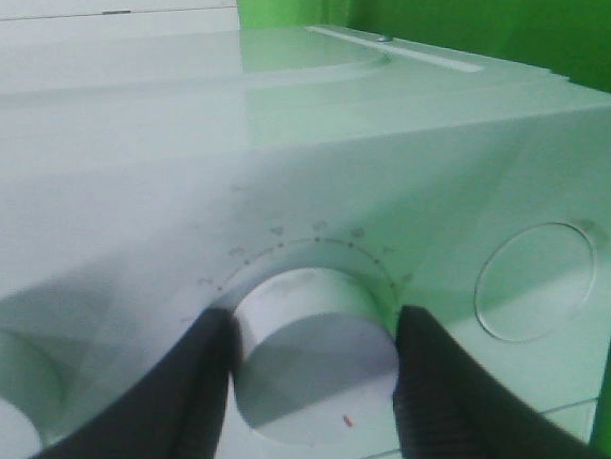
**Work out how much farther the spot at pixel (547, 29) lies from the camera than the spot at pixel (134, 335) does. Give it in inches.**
2.3 inches

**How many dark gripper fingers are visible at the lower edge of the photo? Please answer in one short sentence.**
Two dark gripper fingers are visible.

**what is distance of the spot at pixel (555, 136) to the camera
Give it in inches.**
4.6 inches

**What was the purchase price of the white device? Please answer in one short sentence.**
The purchase price cannot be determined from the photo.

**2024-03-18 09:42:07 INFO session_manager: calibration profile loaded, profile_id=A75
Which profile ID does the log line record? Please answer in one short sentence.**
The recorded profile ID is A75.

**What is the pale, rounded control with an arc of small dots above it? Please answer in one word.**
Knob

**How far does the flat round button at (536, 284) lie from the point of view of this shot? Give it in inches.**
5.2 inches

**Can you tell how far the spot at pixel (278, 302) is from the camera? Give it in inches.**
4.3 inches

